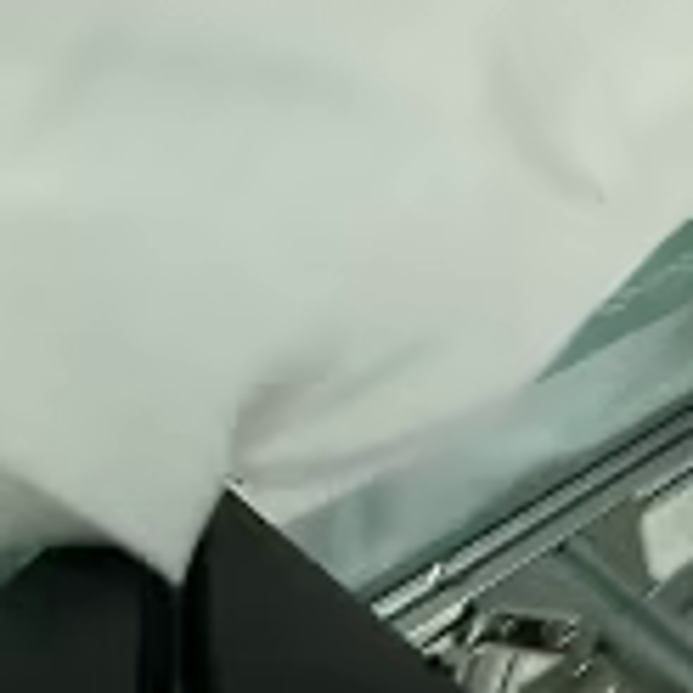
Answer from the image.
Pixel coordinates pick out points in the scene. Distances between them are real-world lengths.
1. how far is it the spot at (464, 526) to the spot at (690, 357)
4 inches
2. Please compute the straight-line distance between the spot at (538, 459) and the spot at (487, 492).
1 inch
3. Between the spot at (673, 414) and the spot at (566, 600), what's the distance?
3 inches
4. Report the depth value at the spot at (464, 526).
16 inches
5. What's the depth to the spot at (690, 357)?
18 inches
